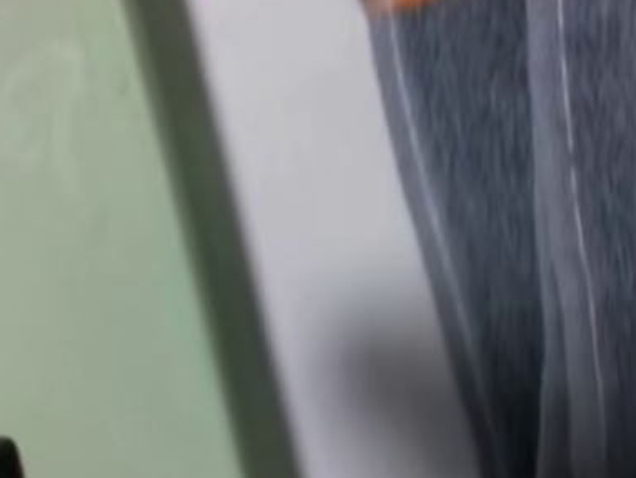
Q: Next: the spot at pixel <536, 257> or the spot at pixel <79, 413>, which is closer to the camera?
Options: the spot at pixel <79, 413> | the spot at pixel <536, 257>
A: the spot at pixel <536, 257>
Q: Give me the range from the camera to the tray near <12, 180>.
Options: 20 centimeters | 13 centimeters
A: 20 centimeters
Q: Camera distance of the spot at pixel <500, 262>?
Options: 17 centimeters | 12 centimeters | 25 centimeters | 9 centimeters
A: 17 centimeters
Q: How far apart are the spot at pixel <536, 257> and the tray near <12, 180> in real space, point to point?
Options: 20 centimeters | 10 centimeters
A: 10 centimeters
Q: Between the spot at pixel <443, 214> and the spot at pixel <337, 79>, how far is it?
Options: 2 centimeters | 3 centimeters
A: 3 centimeters
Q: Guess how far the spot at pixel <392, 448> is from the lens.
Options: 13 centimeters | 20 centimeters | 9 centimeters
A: 20 centimeters
